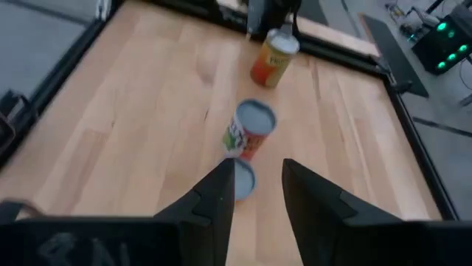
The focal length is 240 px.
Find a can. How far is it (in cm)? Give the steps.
Pixel: (281, 46)
Endpoints: (262, 85), (287, 33)
Size in pixels = sqrt((287 - 262)^2 + (85 - 33)^2) = 58 px
Actual size ≈ 10.9 cm
Distance = focal length * actual size / size in pixels = 240 * 10.9 / 58 = 45.1 cm
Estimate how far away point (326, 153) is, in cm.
46.2
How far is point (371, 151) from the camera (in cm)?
50.6
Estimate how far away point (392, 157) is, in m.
0.515
